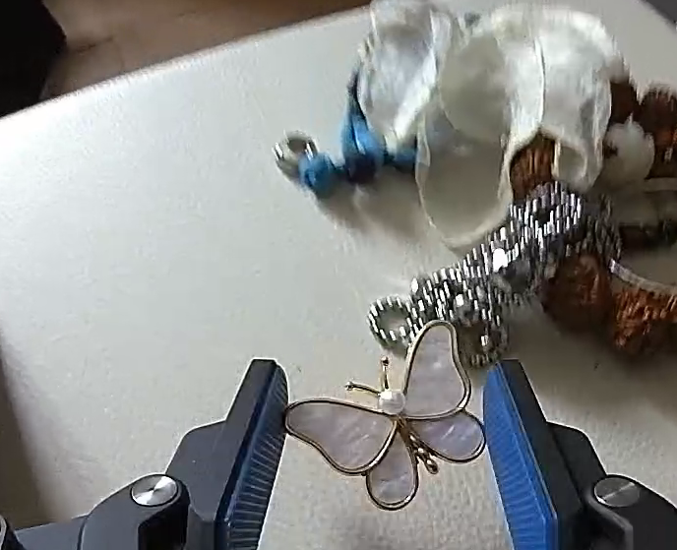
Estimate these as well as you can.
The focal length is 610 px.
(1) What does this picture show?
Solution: A gripper's two jaws are on either side of a butterfly-shaped brooch on a pale surface, with a pile of beaded and shiny jewellery behind it.
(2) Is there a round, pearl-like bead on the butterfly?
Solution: Yes, there is.
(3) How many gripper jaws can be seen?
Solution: Two gripper jaws can be seen.
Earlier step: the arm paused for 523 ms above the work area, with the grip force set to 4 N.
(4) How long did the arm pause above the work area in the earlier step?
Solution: The arm paused for 523 ms.
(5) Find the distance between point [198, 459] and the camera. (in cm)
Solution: 8.9
